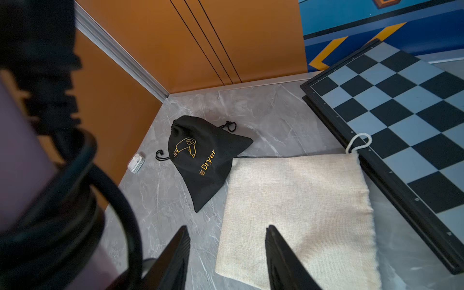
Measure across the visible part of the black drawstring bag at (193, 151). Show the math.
Real size ≈ 17.7 cm
Edges: (170, 135), (227, 175)
Size in pixels = sqrt((227 - 170)^2 + (175 - 135)^2) = 70 px
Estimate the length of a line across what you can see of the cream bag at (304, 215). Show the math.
Real size ≈ 24.5 cm
Edges: (222, 221), (372, 211)
Size in pixels = sqrt((372 - 222)^2 + (221 - 211)^2) = 150 px
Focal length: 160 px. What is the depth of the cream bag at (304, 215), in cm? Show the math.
Distance from the camera = focal length * real size / size in pixels = 160 * 24.5 / 150 = 26.1 cm
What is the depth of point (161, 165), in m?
0.53
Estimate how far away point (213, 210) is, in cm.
36.3
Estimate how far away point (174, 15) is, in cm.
42.4
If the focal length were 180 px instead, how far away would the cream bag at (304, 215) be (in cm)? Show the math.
Distance from the camera = focal length * real size / size in pixels = 180 * 24.5 / 150 = 29.4 cm
